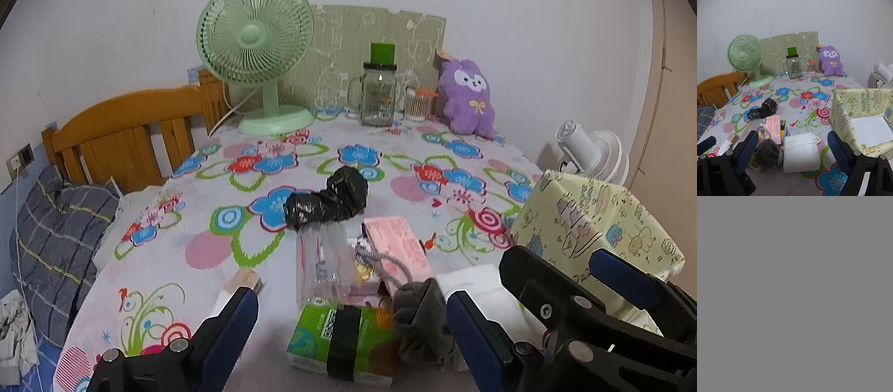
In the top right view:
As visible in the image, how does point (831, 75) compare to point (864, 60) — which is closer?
point (831, 75)

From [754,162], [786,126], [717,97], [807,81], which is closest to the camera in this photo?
[754,162]

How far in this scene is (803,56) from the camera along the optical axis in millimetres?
654

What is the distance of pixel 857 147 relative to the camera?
0.093 meters

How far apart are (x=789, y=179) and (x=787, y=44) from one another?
697 mm

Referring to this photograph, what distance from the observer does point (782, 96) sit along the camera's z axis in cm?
42.8

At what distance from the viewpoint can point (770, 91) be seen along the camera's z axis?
488 millimetres

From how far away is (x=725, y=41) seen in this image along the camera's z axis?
22.38 inches

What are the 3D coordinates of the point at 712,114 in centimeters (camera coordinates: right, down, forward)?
(-77.8, 13.9, 71.0)

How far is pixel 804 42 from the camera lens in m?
0.602

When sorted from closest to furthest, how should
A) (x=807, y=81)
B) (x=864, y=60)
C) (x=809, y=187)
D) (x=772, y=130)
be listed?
(x=809, y=187) → (x=772, y=130) → (x=807, y=81) → (x=864, y=60)

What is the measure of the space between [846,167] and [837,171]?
129 mm

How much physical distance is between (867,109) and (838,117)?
0.119 meters

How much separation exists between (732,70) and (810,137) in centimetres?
79.9

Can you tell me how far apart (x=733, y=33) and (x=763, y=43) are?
0.280m

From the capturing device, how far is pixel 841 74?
1.794 ft

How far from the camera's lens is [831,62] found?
21.18 inches

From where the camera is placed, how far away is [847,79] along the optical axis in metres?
0.497

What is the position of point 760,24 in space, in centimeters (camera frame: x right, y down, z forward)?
(-23.0, -51.0, 53.1)

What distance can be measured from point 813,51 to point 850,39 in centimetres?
30.1

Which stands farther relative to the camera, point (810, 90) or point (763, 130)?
point (810, 90)

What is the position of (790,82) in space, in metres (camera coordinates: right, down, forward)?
(-0.022, -0.082, 0.542)

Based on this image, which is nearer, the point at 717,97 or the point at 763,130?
the point at 763,130
